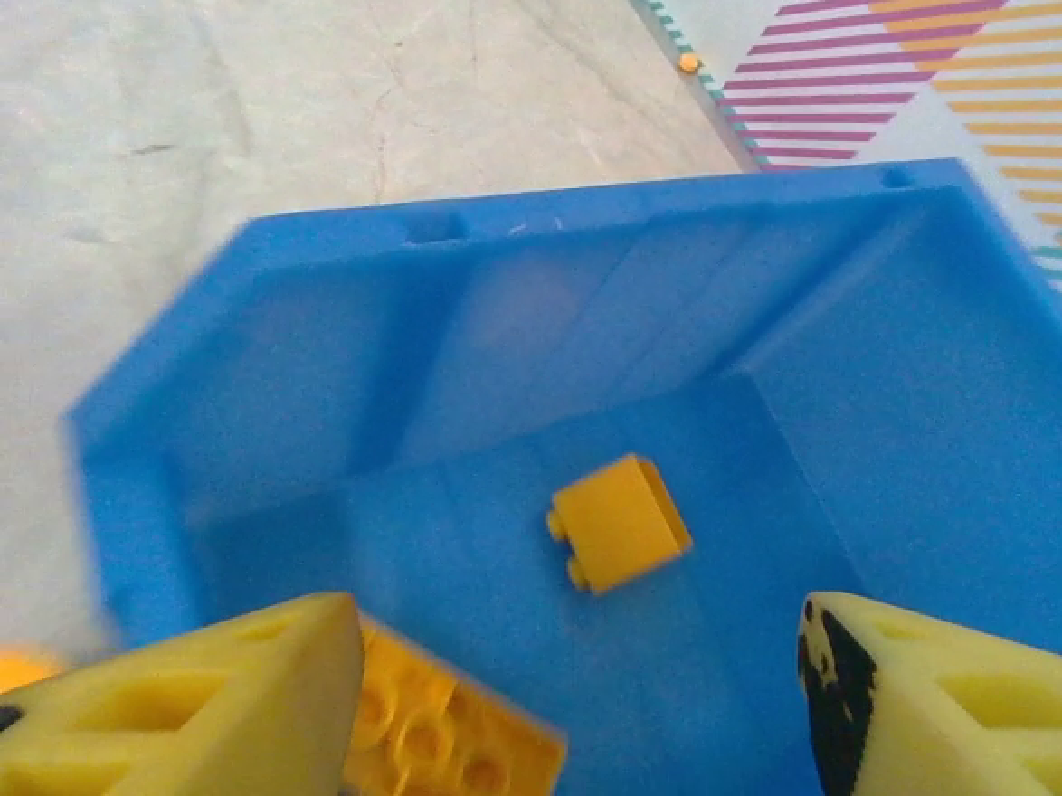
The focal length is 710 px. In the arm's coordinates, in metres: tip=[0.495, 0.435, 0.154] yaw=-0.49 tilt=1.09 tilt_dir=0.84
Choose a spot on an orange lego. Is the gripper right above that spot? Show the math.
Orange lego: at (444, 724)
Going straight down, the gripper lands at: (417, 718)
Gap right in the image ≈ 0.007 m
Gap up in the image ≈ -0.001 m
Image right, in the arm's axes = (cos(yaw), sin(yaw)) = (cos(-0.49), sin(-0.49)) = (0.882, -0.471)
Image up, in the arm's axes = (-sin(yaw), cos(yaw)) = (0.471, 0.882)
Move = gap right · image right + gap up · image up = 0.007 · (0.882, -0.471) + (-0.001) · (0.471, 0.882) = (0.006, -0.004) m
Target = tip + move = (0.495, 0.435) + (0.006, -0.004) = (0.501, 0.431) m
Length of the move = √(0.006² + (-0.004)²) = 0.007 m
Lined up (within 0.02 m)? 0.007 < 0.02, so yes
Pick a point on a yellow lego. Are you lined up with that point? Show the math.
Yellow lego: at (619, 521)
Going straight down, the gripper lands at: (417, 718)
Gap right in the image ≈ 0.054 m
Gap up in the image ≈ 0.055 m
Image right, in the arm's axes = (cos(yaw), sin(yaw)) = (cos(-0.49), sin(-0.49)) = (0.882, -0.471)
Image up, in the arm's axes = (-sin(yaw), cos(yaw)) = (0.471, 0.882)
Move = gap right · image right + gap up · image up = 0.054 · (0.882, -0.471) + 0.055 · (0.471, 0.882) = (0.074, 0.023) m
Target = tip + move = (0.495, 0.435) + (0.074, 0.023) = (0.569, 0.458) m
Length of the move = √(0.074² + 0.023²) = 0.077 m
Lined up (within 0.02 m)? 0.077 ≥ 0.02, so no
